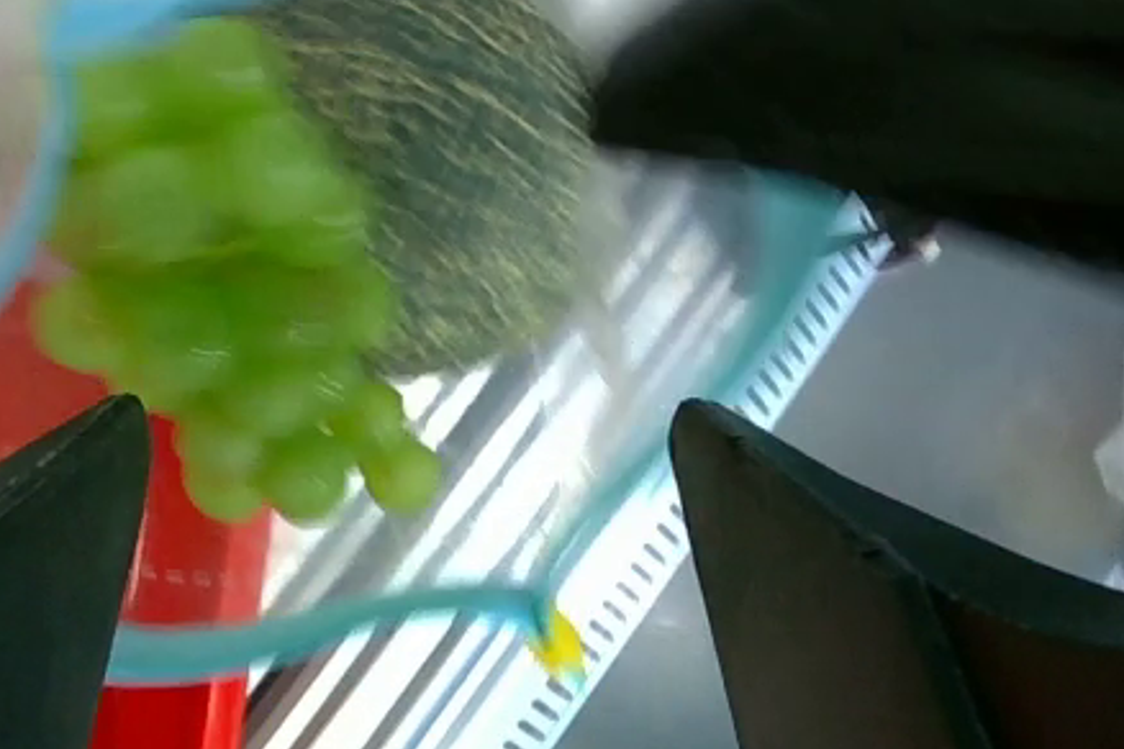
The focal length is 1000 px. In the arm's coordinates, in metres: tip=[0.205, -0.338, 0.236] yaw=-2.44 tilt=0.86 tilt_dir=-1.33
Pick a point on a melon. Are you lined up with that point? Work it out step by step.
Melon: at (445, 88)
Where the gripper would land if lowered vertically: (287, 357)
Error right in the picture ≈ 0.034 m
Error up in the picture ≈ 0.055 m
Picture right, in the arm's axes = (cos(yaw), sin(yaw)) = (cos(-2.44), sin(-2.44)) = (-0.764, -0.645)
Picture up, in the arm's axes = (-sin(yaw), cos(yaw)) = (0.645, -0.764)
Move = error right × picture right + error up × picture up = 0.034 × (-0.764, -0.645) + 0.055 × (0.645, -0.764) = (0.009, -0.064) m
Target = tip + move = (0.205, -0.338) + (0.009, -0.064) = (0.214, -0.402) m
Distance to move = √(0.009² + (-0.064)²) = 0.065 m
Lined up (within 0.02 m)? 0.065 ≥ 0.02, so no
